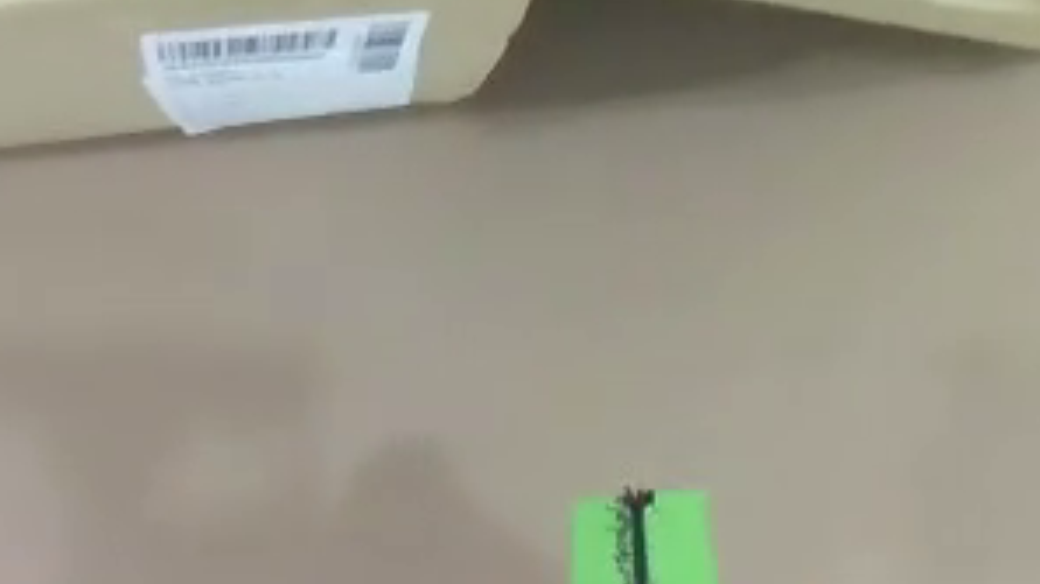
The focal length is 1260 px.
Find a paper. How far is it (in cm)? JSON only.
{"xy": [313, 68], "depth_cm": 23.4}
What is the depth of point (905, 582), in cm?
32.1
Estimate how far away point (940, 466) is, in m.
0.327
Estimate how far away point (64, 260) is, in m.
0.281
